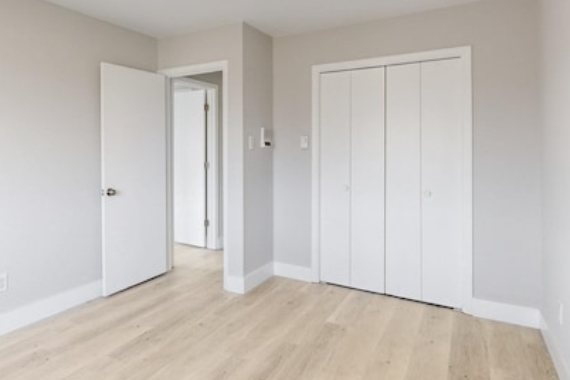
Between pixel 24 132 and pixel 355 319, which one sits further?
pixel 355 319

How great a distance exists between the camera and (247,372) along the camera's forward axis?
2319 mm

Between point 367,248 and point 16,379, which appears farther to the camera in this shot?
point 367,248

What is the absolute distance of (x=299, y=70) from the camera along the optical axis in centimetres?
368

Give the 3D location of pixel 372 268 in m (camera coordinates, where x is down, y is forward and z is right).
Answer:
(0.67, 3.65, 0.73)

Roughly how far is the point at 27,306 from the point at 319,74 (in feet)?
10.1

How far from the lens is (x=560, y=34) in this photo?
2194 mm

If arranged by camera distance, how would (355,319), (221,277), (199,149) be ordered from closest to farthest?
1. (355,319)
2. (221,277)
3. (199,149)

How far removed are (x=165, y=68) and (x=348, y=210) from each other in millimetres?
2252

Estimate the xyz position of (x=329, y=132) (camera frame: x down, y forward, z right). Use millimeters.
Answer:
(-552, 3640, 390)

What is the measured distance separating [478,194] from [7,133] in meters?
3.47

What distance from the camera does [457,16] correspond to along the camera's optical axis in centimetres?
308

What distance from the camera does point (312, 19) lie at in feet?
10.7

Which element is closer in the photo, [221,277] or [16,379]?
[16,379]

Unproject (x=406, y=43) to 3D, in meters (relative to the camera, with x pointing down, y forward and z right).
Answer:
(-1.23, 3.24, 0.98)

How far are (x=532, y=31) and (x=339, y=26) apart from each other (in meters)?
1.42

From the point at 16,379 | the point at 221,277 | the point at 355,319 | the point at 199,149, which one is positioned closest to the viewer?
the point at 16,379

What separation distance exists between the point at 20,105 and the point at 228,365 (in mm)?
2242

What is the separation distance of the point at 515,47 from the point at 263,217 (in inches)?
95.7

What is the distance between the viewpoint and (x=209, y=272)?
3997mm

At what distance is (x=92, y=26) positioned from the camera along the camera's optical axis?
2953 millimetres

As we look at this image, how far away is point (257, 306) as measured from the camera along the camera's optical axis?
3228mm

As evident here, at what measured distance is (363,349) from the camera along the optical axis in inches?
105
